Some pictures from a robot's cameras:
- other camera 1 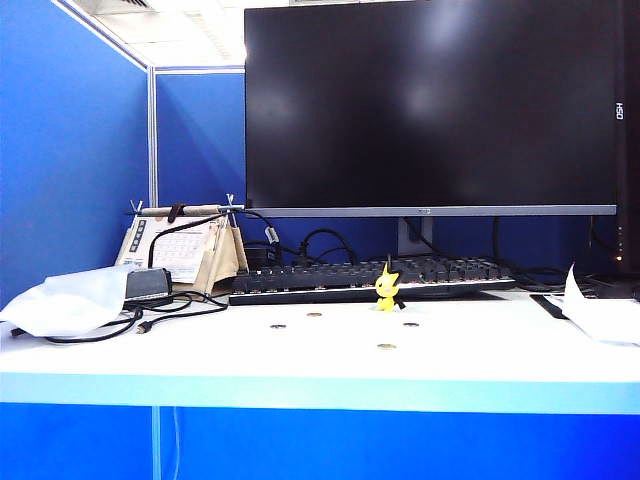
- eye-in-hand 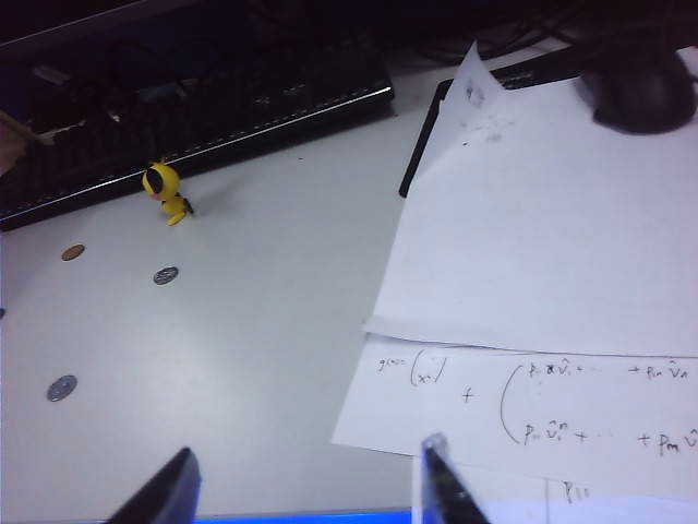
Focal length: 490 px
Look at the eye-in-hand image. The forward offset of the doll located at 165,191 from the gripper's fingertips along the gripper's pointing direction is 318 millimeters.
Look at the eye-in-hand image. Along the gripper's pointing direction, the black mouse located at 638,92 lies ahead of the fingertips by 305 millimeters.
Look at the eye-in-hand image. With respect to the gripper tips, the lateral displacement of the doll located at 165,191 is 156 millimeters to the left.
